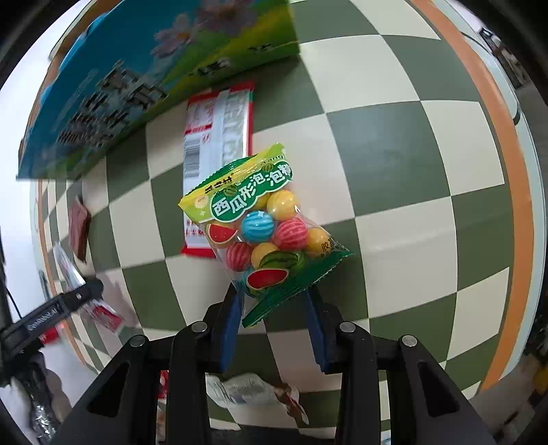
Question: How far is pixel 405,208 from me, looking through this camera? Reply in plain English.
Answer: 0.105 meters, roughly.

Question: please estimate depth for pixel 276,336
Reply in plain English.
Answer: I'd estimate 0.136 meters.

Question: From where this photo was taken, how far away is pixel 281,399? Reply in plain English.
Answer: It's about 0.134 meters away.

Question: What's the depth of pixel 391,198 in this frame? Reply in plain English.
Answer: Maybe 0.107 meters.

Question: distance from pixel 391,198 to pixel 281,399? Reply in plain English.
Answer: Looks like 0.170 meters.

